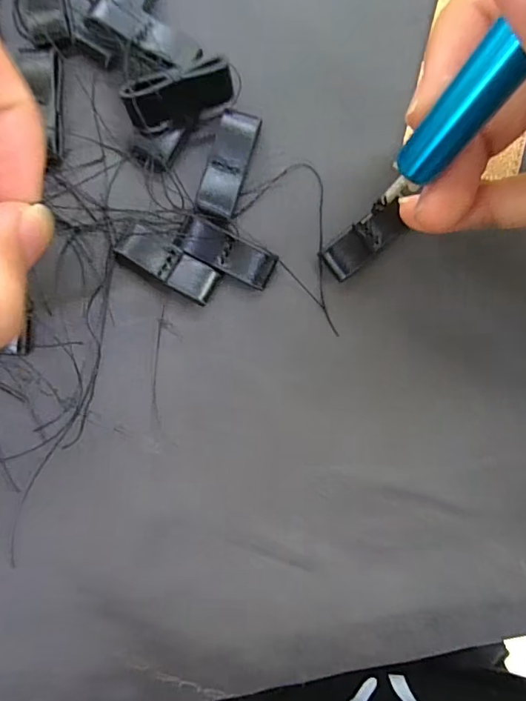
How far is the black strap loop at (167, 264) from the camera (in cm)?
13.2
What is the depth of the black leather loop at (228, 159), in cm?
13.1
